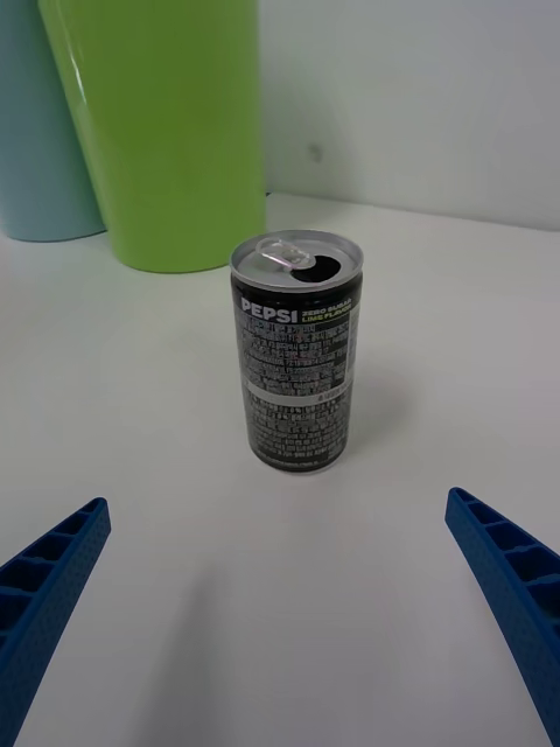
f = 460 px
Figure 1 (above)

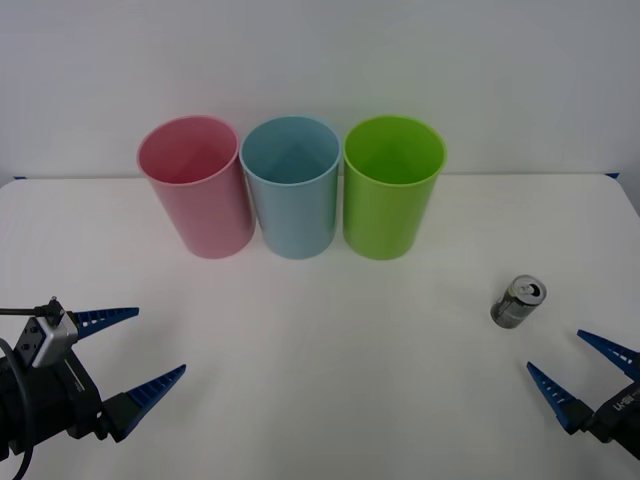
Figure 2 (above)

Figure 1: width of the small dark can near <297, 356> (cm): 5
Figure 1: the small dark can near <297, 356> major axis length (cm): 11
